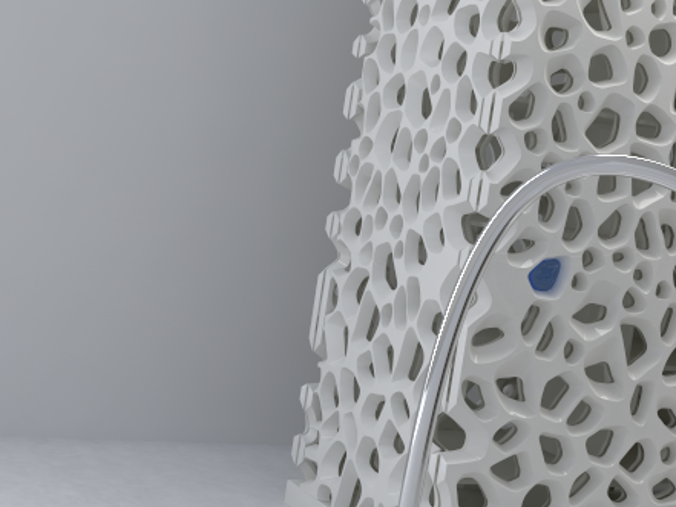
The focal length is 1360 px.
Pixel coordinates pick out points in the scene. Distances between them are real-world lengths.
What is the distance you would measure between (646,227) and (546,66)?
79cm

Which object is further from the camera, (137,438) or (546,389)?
(137,438)

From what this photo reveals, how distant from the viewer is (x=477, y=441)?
491cm

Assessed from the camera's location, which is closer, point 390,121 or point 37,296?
point 390,121

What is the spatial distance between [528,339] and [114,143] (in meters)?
2.48

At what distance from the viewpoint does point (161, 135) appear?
6.59m

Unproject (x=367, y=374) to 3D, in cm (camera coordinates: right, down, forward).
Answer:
(12, 48, 550)

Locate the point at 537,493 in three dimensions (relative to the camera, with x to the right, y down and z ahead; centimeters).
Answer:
(86, 104, 591)

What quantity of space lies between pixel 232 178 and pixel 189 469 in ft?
4.71

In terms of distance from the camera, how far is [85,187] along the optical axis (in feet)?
21.2

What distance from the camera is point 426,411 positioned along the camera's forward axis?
3.77m

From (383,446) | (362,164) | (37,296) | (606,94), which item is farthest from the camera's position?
(37,296)

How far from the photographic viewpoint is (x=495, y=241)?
3.71 meters

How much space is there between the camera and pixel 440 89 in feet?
16.8

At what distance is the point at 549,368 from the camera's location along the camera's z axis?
4973 mm

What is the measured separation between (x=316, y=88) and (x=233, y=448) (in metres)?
1.86

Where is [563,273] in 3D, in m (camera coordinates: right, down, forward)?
(0.83, 0.07, 4.97)

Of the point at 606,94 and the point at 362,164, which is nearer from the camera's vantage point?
the point at 606,94

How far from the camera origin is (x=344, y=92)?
22.9 feet

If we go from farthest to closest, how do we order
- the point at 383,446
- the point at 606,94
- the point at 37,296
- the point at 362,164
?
the point at 37,296 > the point at 362,164 > the point at 383,446 > the point at 606,94

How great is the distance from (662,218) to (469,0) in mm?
1115

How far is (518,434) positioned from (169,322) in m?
2.31

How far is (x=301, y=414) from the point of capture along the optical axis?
7113 mm
